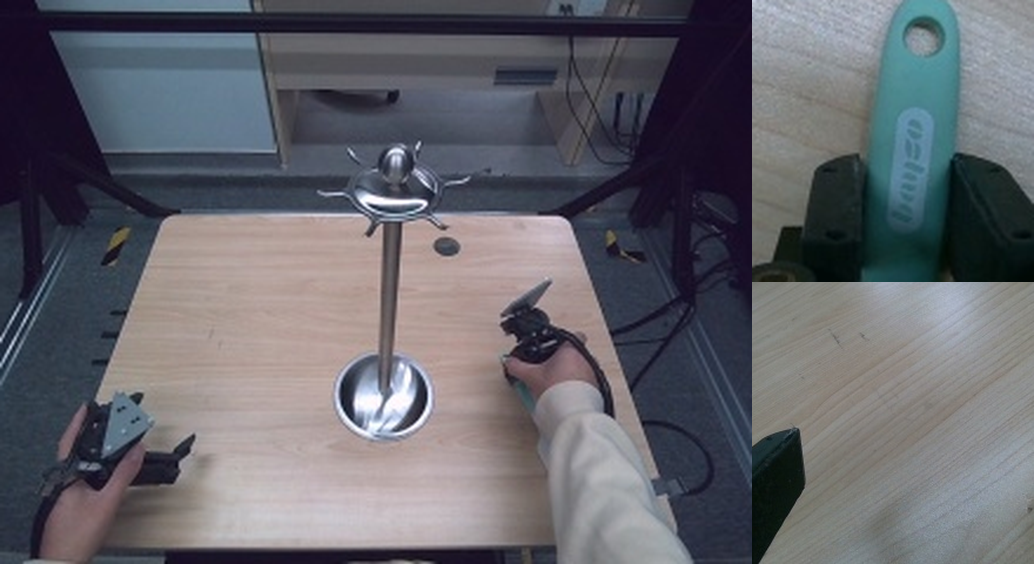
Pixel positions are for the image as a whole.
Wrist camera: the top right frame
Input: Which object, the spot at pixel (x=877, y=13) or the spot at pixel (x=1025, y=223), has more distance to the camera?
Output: The spot at pixel (x=877, y=13)
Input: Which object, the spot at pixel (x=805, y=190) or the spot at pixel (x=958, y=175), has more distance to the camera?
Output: The spot at pixel (x=805, y=190)
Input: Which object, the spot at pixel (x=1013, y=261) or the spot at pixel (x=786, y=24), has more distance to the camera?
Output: The spot at pixel (x=786, y=24)
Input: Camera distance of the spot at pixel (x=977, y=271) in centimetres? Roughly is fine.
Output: About 8 centimetres
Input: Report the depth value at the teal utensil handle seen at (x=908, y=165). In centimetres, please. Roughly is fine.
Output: About 9 centimetres
